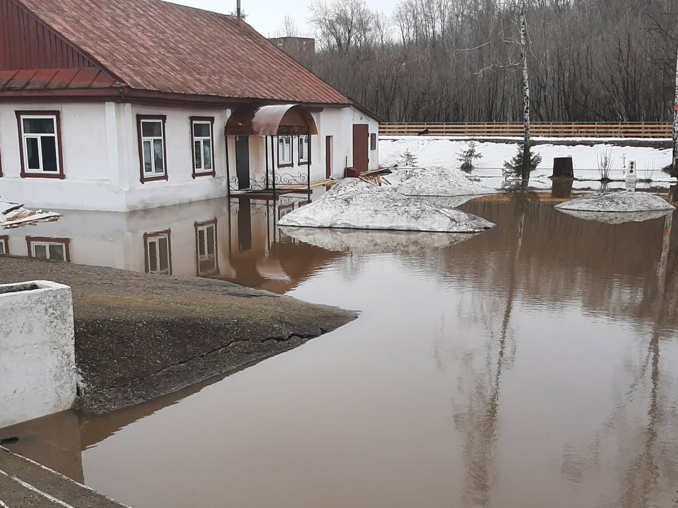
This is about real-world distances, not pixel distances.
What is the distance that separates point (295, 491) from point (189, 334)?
3311mm

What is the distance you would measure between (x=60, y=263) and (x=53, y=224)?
6.48m

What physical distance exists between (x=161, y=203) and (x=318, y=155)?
32.6 feet

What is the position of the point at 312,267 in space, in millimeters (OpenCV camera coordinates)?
(-440, 231, 13770)

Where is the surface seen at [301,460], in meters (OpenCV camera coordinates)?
(-0.28, 1.52, 6.04)

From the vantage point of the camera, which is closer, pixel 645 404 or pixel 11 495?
pixel 11 495

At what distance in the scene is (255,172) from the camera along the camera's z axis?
86.9 feet

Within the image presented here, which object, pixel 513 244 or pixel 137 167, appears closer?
pixel 513 244

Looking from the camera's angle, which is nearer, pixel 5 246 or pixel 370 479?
pixel 370 479

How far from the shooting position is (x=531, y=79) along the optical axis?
42.4 m

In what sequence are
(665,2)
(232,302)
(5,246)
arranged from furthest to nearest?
1. (665,2)
2. (5,246)
3. (232,302)

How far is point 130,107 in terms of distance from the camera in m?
20.2

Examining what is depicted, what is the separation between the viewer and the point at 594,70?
4096 centimetres

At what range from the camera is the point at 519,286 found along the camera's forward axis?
484 inches

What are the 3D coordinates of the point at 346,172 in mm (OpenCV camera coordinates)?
(296, -3043, 31339)

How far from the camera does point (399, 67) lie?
4605 centimetres

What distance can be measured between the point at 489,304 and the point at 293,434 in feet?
16.8

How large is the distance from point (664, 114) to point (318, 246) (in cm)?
2925

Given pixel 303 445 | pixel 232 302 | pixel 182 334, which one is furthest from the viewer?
pixel 232 302

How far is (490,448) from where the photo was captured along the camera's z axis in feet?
20.5

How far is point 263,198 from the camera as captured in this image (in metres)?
24.3

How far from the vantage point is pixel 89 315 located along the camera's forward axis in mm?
8151

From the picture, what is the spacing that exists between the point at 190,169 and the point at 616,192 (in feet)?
40.1
